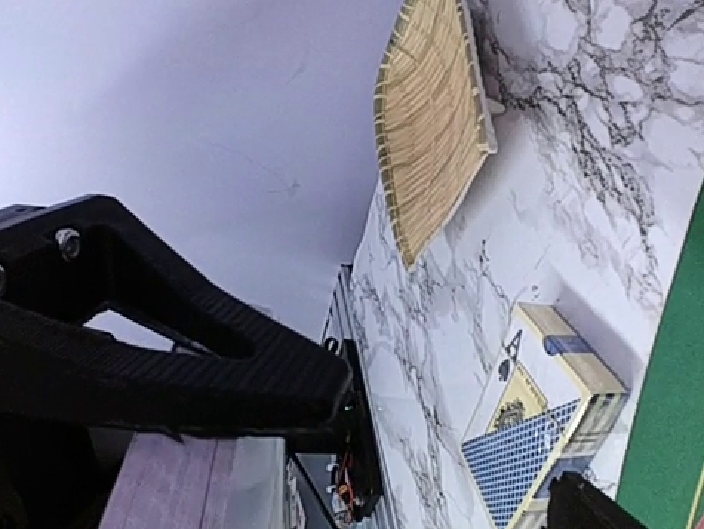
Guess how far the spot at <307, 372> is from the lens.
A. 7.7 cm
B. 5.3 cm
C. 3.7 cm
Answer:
A
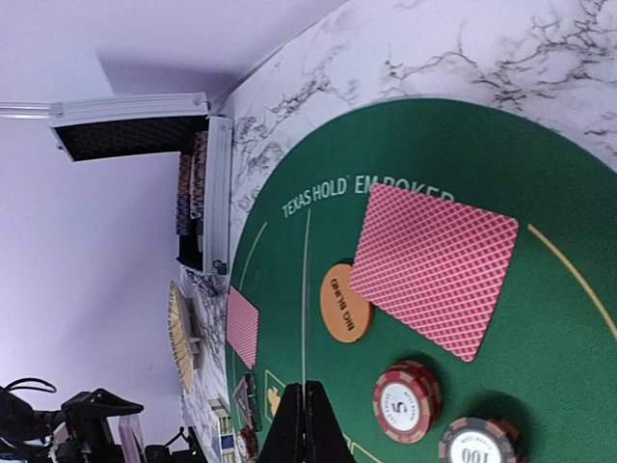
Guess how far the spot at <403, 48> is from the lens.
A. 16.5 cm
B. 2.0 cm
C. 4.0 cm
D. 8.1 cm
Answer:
A
